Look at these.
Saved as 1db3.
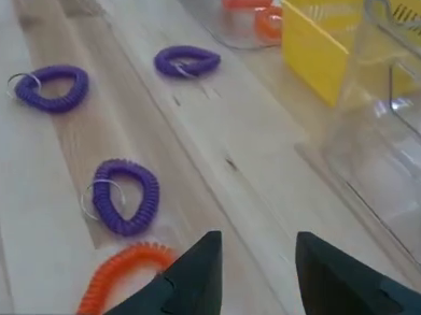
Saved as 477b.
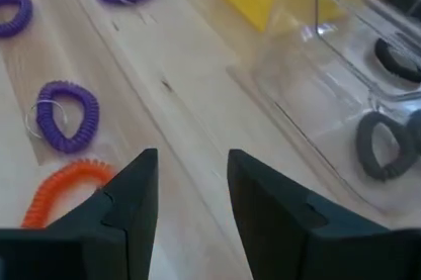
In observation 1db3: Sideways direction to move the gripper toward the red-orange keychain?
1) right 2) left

2

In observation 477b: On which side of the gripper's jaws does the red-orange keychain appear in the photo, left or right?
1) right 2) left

2

